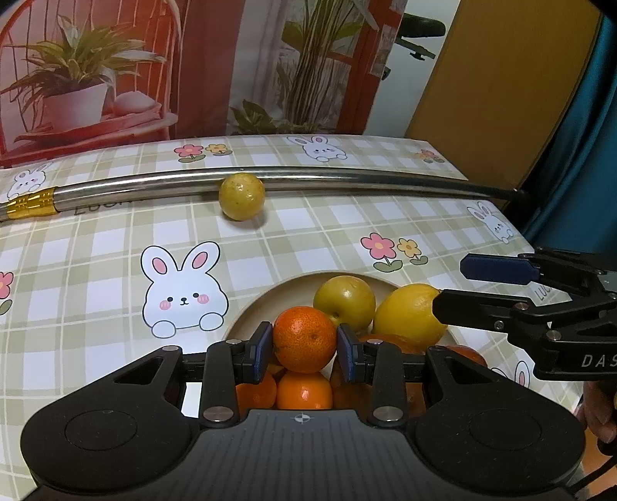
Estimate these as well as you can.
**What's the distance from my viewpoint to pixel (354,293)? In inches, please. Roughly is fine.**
8 in

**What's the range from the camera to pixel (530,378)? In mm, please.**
229 mm

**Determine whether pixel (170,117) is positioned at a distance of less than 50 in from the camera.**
Yes

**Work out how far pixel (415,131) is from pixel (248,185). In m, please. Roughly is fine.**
0.54 m

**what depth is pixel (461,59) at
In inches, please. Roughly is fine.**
17 in

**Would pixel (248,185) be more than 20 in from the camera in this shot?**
No

